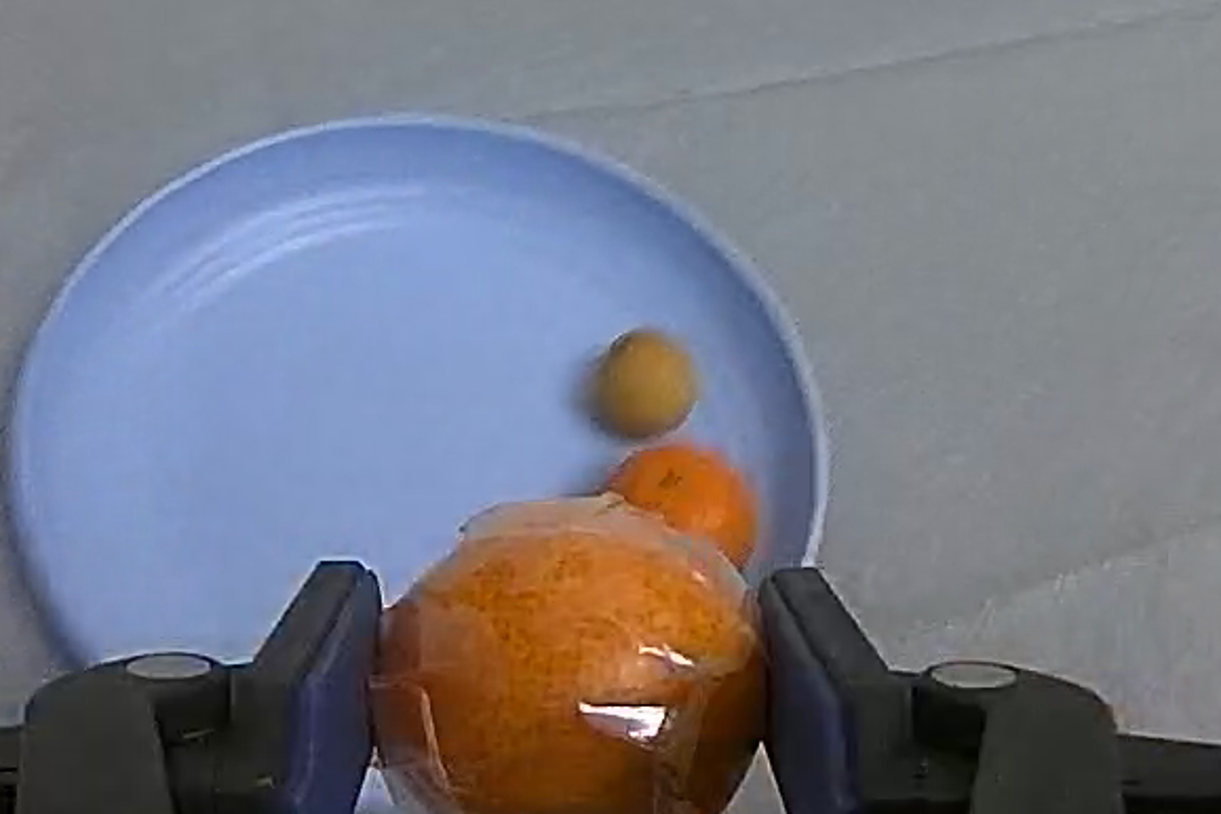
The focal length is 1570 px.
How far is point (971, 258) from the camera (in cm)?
44.9
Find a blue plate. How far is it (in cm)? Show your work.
Position in the image: (336, 342)
Edges: (9, 437), (779, 308)
Size in the image = √((779 − 9)² + (437 − 308)²) = 781 px
True size ≈ 19.5 cm
Depth = focal length × true size ÷ size in the image = 1570 × 19.5 ÷ 781 = 39.2 cm
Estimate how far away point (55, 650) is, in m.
0.33
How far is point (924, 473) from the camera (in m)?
0.40
